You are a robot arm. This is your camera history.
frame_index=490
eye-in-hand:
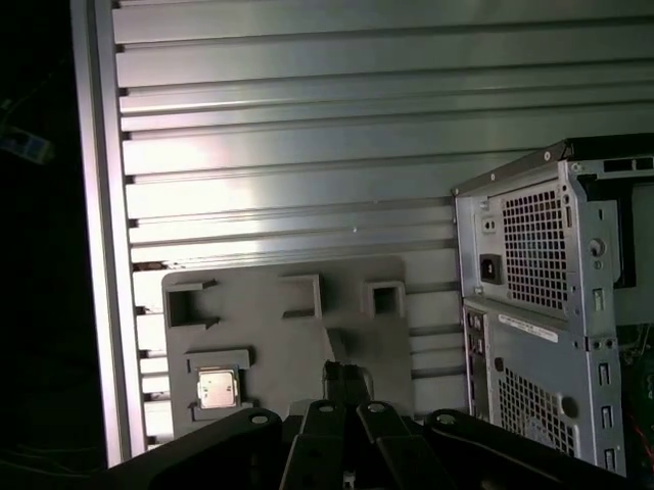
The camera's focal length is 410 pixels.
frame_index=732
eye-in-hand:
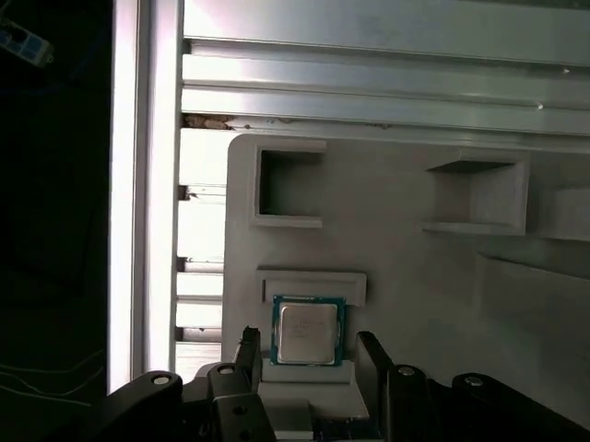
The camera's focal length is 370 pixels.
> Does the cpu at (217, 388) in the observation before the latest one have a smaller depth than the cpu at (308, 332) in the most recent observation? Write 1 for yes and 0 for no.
0
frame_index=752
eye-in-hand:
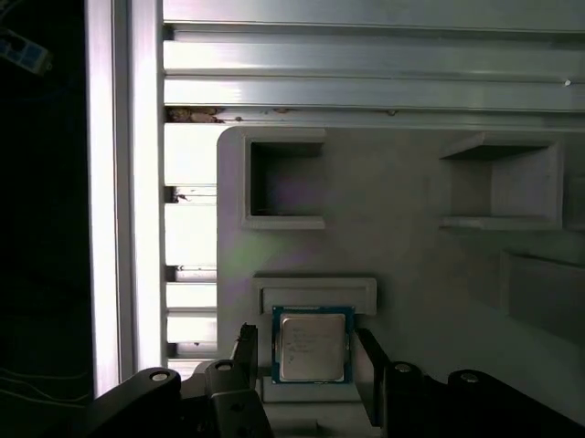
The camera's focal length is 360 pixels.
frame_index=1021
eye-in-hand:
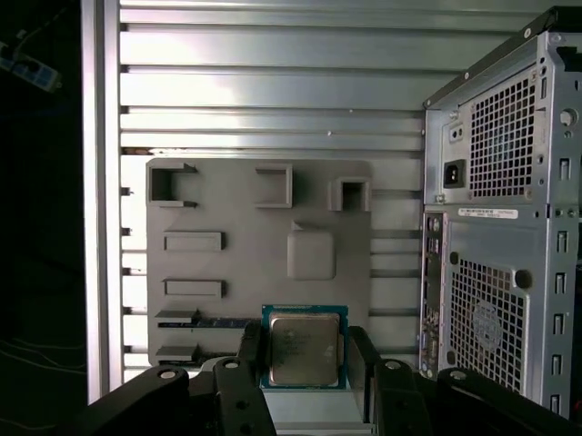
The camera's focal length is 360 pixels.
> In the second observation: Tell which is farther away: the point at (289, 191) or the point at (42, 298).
point at (42, 298)
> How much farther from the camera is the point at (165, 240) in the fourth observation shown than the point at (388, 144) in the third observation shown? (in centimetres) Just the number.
16.4
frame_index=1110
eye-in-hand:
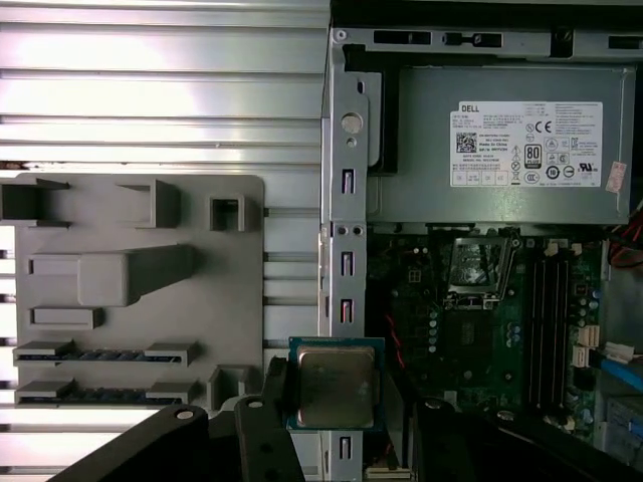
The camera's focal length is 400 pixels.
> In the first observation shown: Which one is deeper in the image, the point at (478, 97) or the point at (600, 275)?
point at (478, 97)
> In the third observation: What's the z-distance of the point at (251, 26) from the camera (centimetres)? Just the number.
17.9
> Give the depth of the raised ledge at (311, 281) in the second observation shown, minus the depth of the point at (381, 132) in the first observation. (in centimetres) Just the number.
-18.2
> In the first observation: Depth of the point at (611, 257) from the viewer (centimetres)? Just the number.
20.7
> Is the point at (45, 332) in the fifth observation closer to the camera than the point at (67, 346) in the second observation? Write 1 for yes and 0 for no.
1
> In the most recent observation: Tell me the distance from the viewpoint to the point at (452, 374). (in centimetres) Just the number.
34.9
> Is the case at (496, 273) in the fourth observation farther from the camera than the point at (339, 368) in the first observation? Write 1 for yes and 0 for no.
1
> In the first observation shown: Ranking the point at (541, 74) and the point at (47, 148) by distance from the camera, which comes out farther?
point at (47, 148)
